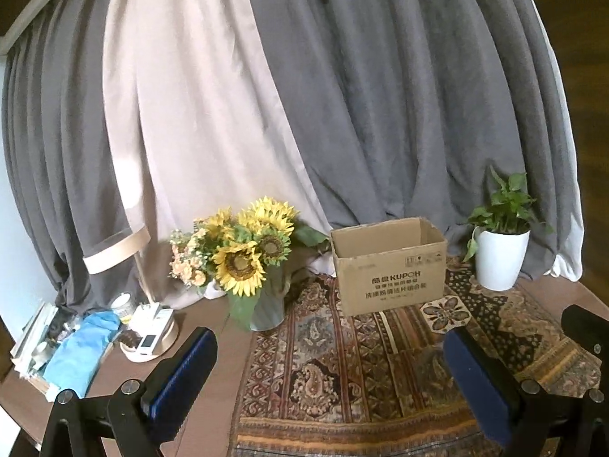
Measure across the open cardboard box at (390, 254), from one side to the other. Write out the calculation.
Physical size ≈ 21.1 cm
Opposite edges: (385, 221), (399, 308)
Apparent size = √((399 - 385)² + (308 - 221)²) = 88 px
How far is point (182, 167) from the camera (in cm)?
55.8
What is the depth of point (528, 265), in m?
0.57
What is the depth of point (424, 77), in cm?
46.4
